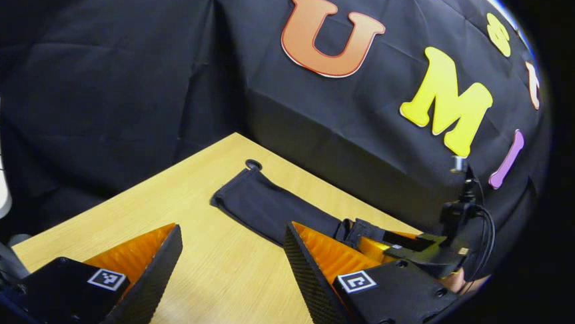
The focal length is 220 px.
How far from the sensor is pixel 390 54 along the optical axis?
0.545 metres

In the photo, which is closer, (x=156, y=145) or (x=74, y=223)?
(x=74, y=223)

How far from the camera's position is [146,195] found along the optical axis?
0.379 m

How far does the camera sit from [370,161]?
0.683 m

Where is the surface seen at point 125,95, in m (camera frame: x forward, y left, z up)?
(0.500, 0.505, 0.238)

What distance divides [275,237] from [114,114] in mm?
643

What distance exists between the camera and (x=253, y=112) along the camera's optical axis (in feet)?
2.322

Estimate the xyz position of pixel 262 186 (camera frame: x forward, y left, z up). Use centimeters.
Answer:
(53.9, 6.3, -7.1)

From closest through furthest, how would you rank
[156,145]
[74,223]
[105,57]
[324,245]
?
1. [324,245]
2. [74,223]
3. [105,57]
4. [156,145]

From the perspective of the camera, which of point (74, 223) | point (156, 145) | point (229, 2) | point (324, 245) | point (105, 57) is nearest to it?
point (324, 245)

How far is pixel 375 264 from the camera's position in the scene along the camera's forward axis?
99 mm

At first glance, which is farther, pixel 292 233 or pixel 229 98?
pixel 229 98

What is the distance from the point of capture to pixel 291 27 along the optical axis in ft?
1.866

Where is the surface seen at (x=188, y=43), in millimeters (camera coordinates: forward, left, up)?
(562, 317, 462)

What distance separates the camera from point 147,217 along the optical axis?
34.1cm

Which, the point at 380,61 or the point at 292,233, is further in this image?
the point at 380,61

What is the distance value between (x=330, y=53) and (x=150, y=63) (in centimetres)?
58.1

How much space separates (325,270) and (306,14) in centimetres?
75.1

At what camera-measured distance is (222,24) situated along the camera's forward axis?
0.564 metres

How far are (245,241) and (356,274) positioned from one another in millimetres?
355

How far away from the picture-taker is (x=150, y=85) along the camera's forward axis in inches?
21.76

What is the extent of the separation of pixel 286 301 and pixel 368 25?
0.839 metres

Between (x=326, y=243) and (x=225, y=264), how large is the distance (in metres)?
0.294
